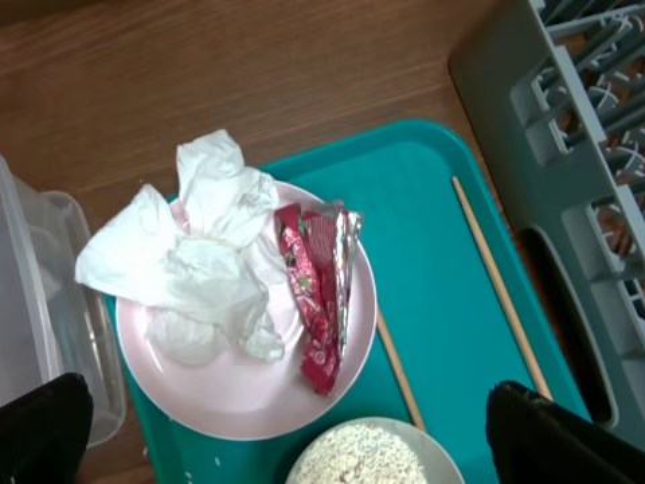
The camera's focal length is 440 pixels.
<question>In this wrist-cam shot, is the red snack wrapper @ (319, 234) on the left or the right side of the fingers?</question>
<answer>Right.</answer>
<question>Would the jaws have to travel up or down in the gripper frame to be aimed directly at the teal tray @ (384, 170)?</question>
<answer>Down.</answer>
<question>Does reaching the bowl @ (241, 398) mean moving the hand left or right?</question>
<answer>Left.</answer>
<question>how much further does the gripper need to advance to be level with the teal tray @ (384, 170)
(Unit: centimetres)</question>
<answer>27.6 centimetres.</answer>
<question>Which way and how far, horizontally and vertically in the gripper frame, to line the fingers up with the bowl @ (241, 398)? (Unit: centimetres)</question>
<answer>Left 3.6 centimetres, then down 16.6 centimetres.</answer>
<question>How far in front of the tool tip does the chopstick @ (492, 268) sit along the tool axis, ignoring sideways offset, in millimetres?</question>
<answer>227 millimetres.</answer>
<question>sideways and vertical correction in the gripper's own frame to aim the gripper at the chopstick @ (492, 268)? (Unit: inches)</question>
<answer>Right 6.2 inches, then down 3.8 inches.</answer>
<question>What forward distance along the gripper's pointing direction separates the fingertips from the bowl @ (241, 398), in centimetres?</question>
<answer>16.2 centimetres.</answer>
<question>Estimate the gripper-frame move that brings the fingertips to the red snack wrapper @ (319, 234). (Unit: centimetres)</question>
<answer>Right 2.0 centimetres, then down 5.8 centimetres, then forward 20.9 centimetres.</answer>
